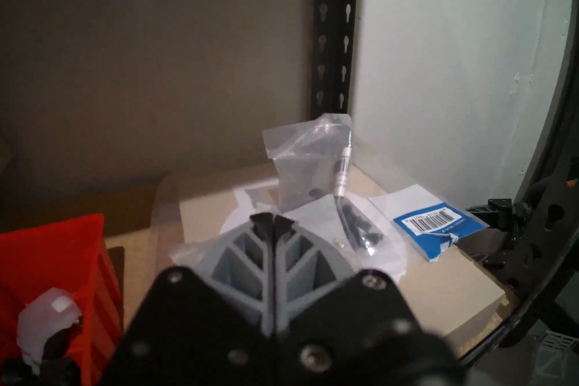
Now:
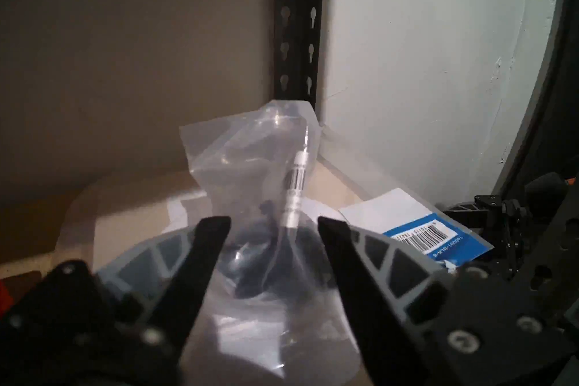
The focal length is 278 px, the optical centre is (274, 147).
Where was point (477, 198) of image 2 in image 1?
[490, 201]
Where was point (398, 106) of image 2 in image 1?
[421, 119]
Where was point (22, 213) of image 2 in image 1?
[98, 203]
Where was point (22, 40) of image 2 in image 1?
[108, 60]
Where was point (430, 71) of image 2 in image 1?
[450, 87]
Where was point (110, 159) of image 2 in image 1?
[174, 160]
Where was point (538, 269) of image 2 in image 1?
[532, 249]
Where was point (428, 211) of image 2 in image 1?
[440, 201]
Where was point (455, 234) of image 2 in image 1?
[459, 217]
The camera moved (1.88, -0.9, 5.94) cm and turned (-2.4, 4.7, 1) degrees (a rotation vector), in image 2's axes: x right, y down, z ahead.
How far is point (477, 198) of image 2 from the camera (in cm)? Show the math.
Same point in image 1: (490, 201)
Lens distortion: too large to triangulate
Depth by eye ≈ 32.5 cm
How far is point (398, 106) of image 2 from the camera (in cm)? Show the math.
Same point in image 1: (421, 119)
Lens distortion: small
Corrected for the turn = (421, 119) rotated by (2.4, -4.7, -1) degrees = (393, 106)
Parallax in x = 393 - 398 = -5 px, too small to triangulate
Depth by eye ≈ 48.0 cm
